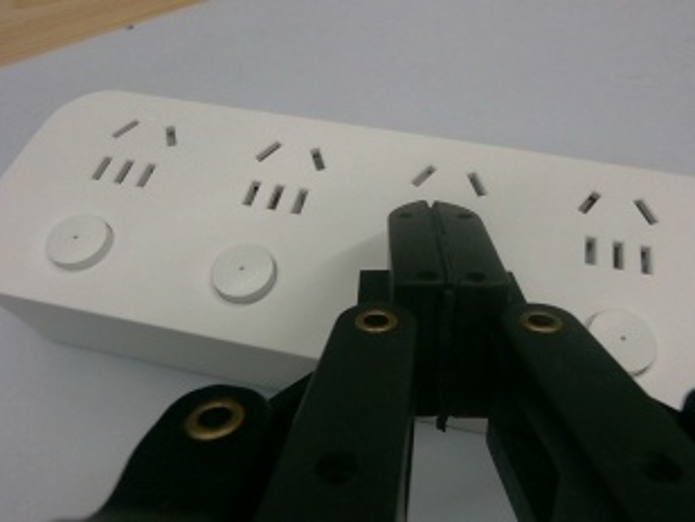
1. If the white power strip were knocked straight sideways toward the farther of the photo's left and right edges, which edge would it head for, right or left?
right
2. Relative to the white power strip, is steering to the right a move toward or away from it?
away from
